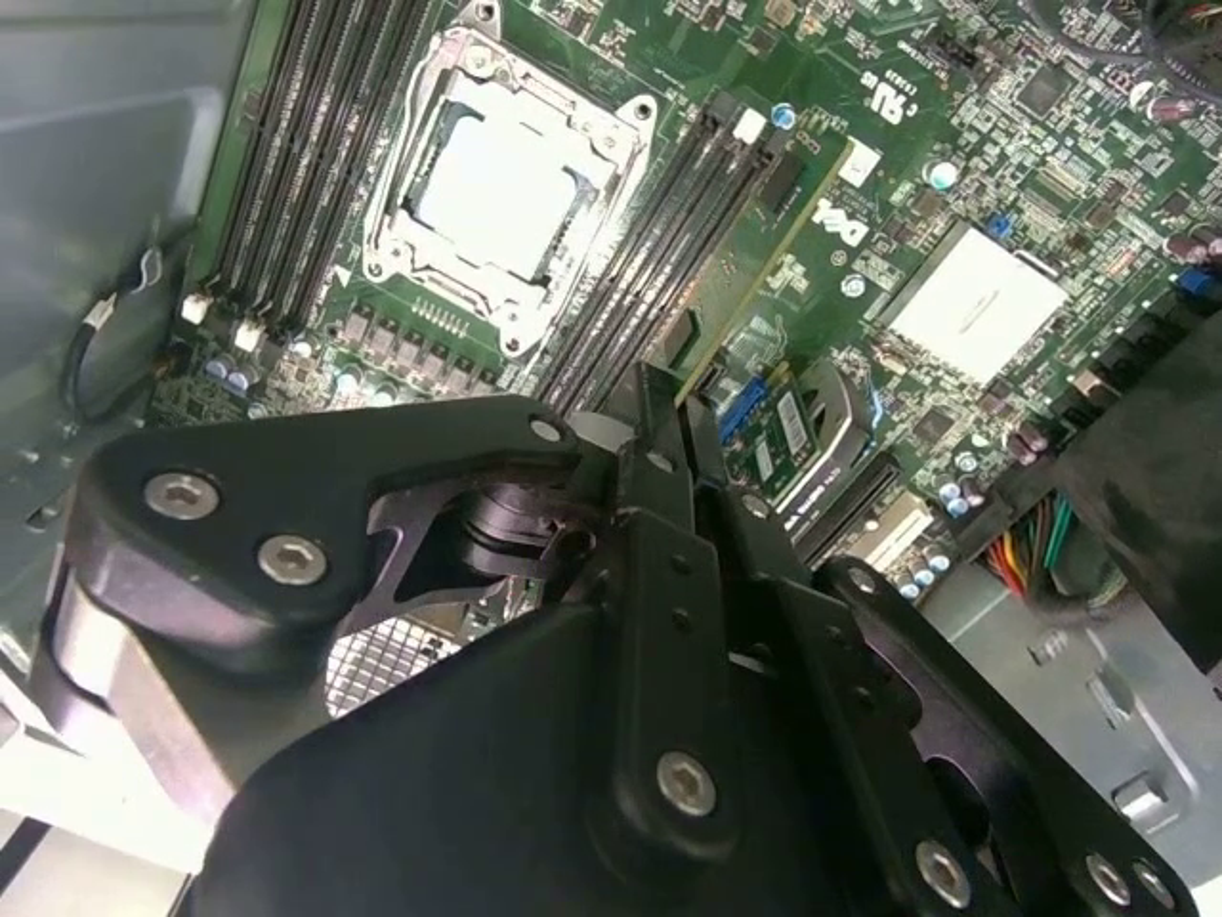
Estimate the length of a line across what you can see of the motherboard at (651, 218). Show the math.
Real span ≈ 31.8 cm
Edges: (228, 121), (1130, 329)
Apparent span = √((1130 - 228)² + (329 - 121)²) = 926 px
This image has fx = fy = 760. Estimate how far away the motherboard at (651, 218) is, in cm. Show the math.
Depth = focal length · real span / apparent span = 760 · 31.8 / 926 = 26.1 cm
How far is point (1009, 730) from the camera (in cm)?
9.7
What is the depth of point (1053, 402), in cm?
28.0
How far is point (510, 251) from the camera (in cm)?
25.9
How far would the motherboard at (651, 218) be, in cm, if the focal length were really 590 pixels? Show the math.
Depth = focal length · real span / apparent span = 590 · 31.8 / 926 = 20.3 cm
